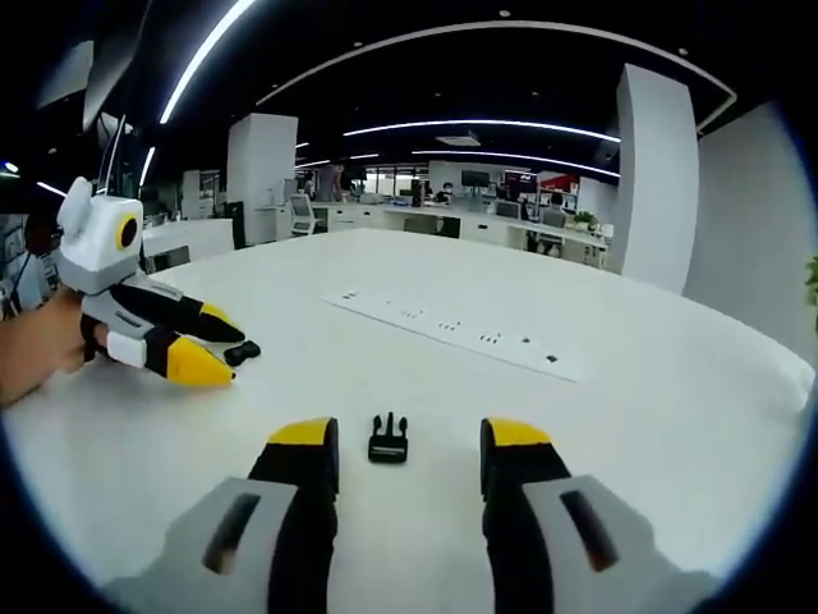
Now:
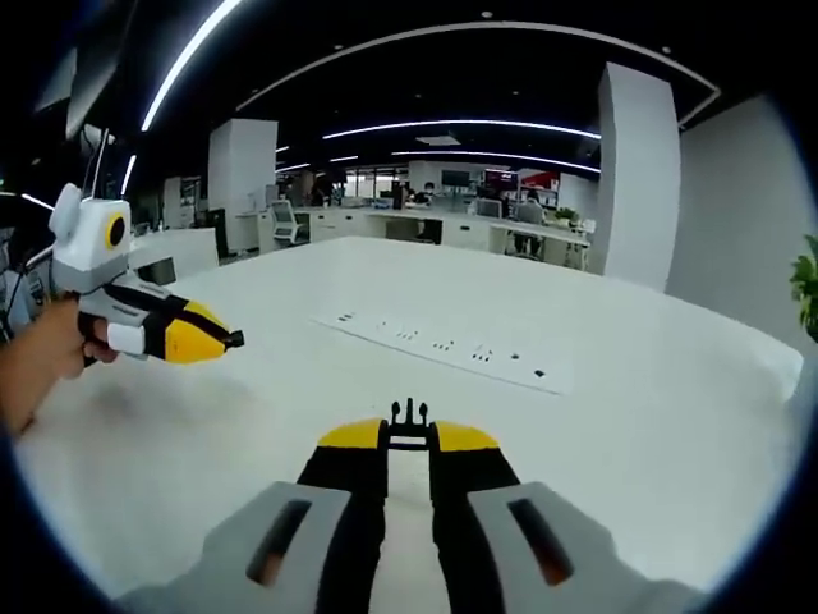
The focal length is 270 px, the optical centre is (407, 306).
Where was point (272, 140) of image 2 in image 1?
[292, 136]
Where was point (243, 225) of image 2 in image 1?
[261, 218]
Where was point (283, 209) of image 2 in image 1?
[301, 203]
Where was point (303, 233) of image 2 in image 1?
[321, 227]
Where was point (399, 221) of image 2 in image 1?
[417, 218]
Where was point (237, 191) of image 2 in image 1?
[256, 185]
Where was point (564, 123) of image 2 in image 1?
[583, 125]
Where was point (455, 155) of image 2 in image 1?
[475, 156]
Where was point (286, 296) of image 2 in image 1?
[296, 277]
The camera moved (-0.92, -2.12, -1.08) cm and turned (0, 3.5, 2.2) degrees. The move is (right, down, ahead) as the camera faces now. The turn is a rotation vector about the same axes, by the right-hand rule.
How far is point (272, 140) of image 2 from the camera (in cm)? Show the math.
In image 1: (292, 136)
Lens distortion: too large to triangulate
Estimated depth: about 375.0 cm
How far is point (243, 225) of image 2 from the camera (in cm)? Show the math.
In image 1: (261, 218)
Lens distortion: too large to triangulate
Estimated depth: about 376.4 cm
